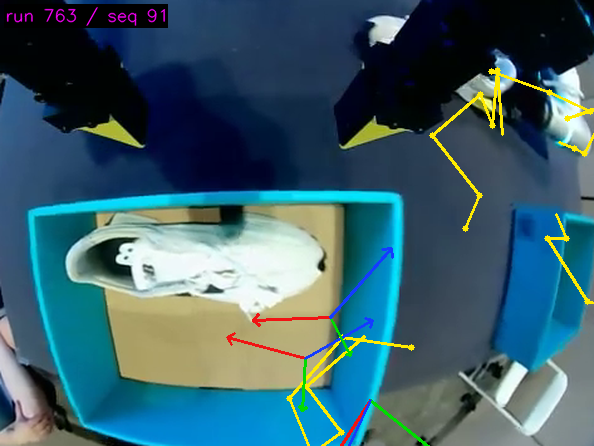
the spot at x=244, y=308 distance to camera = 25 centimeters
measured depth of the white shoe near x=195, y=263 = 24 centimeters
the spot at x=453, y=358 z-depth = 42 centimeters
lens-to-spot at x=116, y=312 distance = 32 centimeters
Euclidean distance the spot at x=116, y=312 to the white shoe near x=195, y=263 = 21 centimeters
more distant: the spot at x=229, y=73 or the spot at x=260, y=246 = the spot at x=229, y=73
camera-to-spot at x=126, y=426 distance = 21 centimeters
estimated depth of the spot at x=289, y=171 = 35 centimeters
